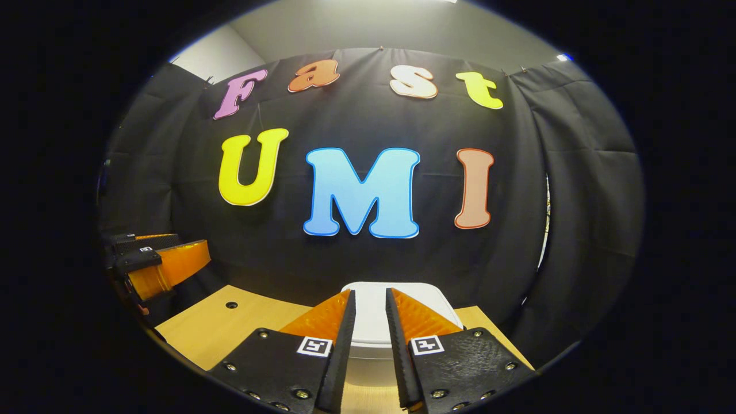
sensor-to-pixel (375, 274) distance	54.8 centimetres
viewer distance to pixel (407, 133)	52.5 centimetres
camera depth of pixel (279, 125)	52.4 centimetres
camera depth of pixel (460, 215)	53.8 centimetres
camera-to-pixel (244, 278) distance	56.7 centimetres
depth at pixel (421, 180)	52.8 centimetres
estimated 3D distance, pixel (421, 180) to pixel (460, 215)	18.3 centimetres
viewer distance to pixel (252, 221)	54.1 centimetres
